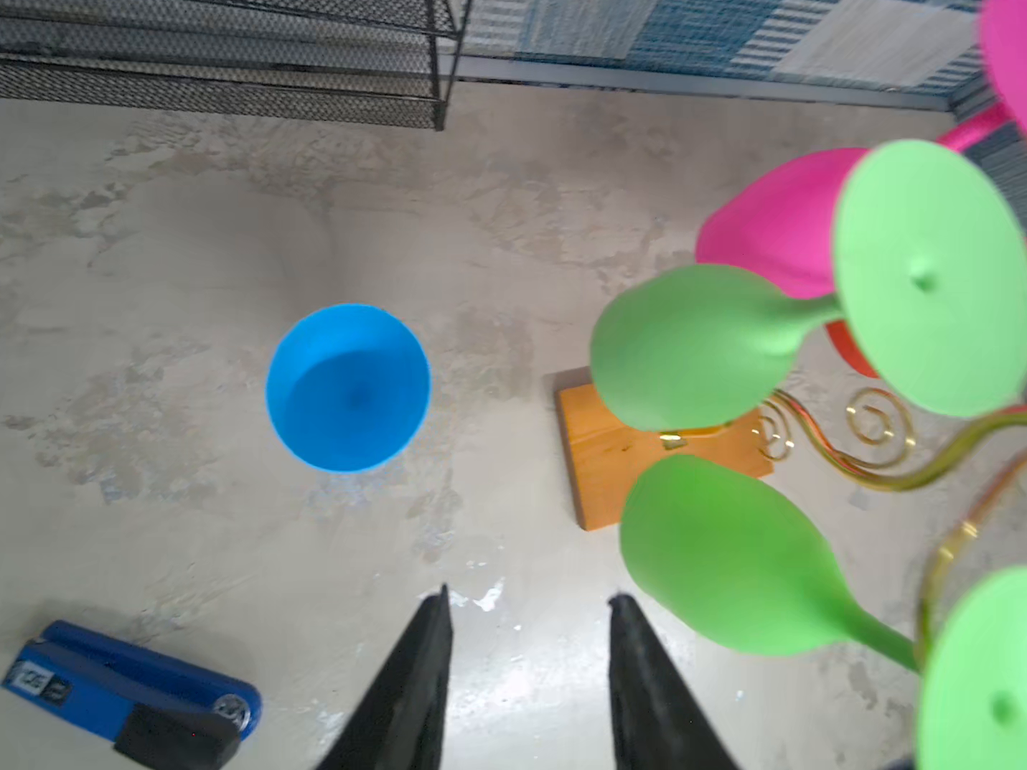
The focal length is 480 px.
Q: What is the depth value of the rack, in mm? Format: JSON
A: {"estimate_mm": 377}
Q: What size is the blue stapler along its longest edge, in mm? Format: JSON
A: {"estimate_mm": 146}
Q: Camera distance of the blue stapler, in mm? Format: JSON
A: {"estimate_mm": 308}
